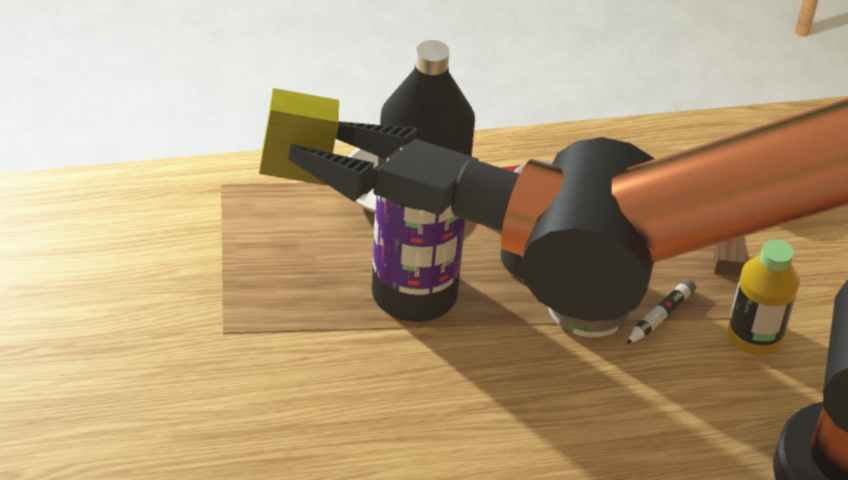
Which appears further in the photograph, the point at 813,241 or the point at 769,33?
the point at 769,33

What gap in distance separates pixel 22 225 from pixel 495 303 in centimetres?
49.5

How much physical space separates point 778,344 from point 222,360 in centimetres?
54.9

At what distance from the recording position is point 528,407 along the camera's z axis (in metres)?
1.729

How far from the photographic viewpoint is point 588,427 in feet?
5.630

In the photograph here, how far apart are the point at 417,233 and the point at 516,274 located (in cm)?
16.9

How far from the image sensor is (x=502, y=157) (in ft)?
6.493

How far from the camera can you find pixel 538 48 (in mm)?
3266

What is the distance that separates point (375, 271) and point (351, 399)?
0.138 metres

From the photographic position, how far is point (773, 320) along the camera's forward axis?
175.5cm

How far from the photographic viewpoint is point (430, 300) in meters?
1.779

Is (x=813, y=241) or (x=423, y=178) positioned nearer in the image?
(x=423, y=178)

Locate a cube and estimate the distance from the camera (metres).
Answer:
(297,129), 1.532 metres

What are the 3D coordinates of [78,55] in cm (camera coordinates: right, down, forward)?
(-60.9, -32.5, 318.1)

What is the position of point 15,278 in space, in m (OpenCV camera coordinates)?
(-0.410, 0.039, 1.811)

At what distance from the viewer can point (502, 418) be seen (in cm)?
171.8

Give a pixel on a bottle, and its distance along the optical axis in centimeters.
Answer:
(411,234), 171.2 centimeters

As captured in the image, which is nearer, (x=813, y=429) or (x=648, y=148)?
(x=813, y=429)

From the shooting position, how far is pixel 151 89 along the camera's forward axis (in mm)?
3127
